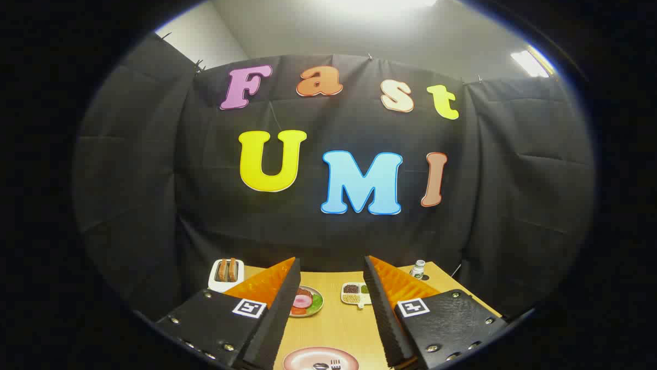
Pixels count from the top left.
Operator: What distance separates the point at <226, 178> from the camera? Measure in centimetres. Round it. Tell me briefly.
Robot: Somewhere near 69 cm.
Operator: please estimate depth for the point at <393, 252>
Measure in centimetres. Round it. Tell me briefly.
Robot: 80 cm from the camera.
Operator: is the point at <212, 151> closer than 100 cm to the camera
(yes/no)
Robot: yes
